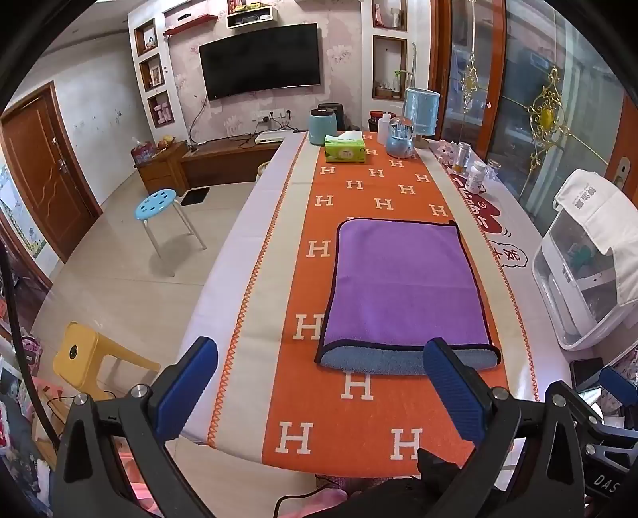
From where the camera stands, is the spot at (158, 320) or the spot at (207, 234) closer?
spot at (158, 320)
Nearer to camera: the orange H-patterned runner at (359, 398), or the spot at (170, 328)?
orange H-patterned runner at (359, 398)
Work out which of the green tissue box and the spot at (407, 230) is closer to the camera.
spot at (407, 230)
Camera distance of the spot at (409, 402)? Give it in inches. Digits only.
11.4
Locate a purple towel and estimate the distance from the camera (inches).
(403, 287), 16.3 inches
